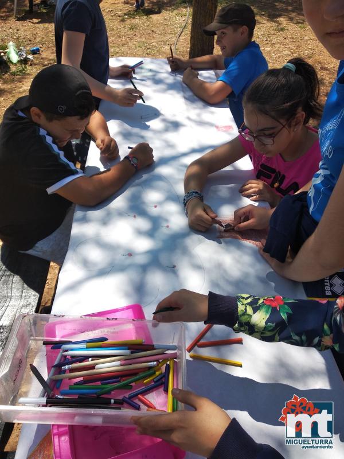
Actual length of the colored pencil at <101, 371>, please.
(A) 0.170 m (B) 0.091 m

(A) 0.170 m

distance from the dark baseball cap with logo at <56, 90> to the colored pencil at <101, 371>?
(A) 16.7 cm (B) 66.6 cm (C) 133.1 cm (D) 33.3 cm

(B) 66.6 cm

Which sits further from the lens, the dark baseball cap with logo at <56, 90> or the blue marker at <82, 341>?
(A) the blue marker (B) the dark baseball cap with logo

(B) the dark baseball cap with logo

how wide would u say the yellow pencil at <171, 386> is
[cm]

0.7 cm

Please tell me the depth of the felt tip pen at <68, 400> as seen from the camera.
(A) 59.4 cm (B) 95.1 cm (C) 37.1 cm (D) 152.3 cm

(B) 95.1 cm

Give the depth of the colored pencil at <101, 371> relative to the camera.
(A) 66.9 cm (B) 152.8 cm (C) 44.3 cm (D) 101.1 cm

(D) 101.1 cm

